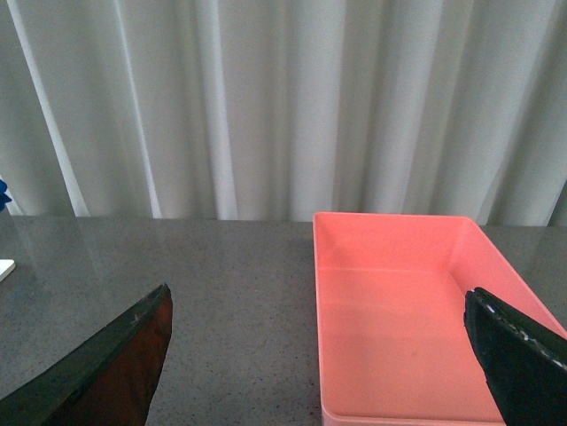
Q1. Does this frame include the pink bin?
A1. Yep

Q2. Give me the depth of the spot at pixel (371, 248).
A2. Roughly 57.9 cm from the viewpoint.

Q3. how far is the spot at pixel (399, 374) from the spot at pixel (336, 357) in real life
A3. Best guess: 7.6 cm.

